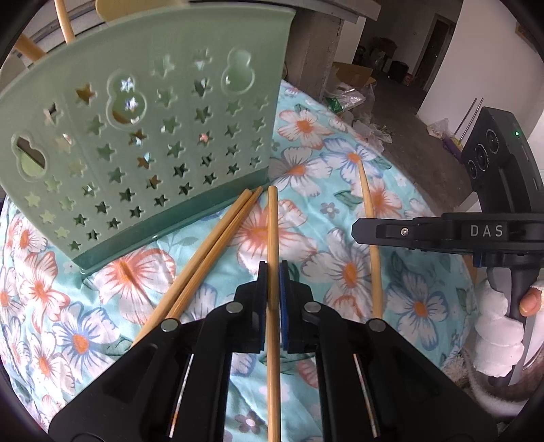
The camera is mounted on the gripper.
1. Say whether the spot at (412, 324) is located less than 19 cm from the camera that shot this.
yes
2. The spot at (358, 212) is how far from the spot at (202, 177) in centimetres? Reply in plain English.
The straight-line distance between the spot at (202, 177) and the spot at (358, 212) is 14 cm.
3. Next: the spot at (358, 212) or the spot at (360, 300), which is closer to the camera? Reply in plain English.
Of the spot at (358, 212) and the spot at (360, 300), the camera is closer to the spot at (360, 300).
4. Give me the depth of the spot at (177, 371). (Unit: centimetres) Reply in plain English.
Measured from the camera, the spot at (177, 371) is 5 cm away.
5. Work out how far the spot at (367, 95) is from the camera's viewpoint. (Unit: centimetres) Reply in plain English.
The distance between the lens and the spot at (367, 95) is 110 cm.
6. Which one is more in the foreground, the spot at (202, 177) or the spot at (312, 205)? Reply in plain English.
In the depth comparison of the spot at (202, 177) and the spot at (312, 205), the closer one is the spot at (202, 177).
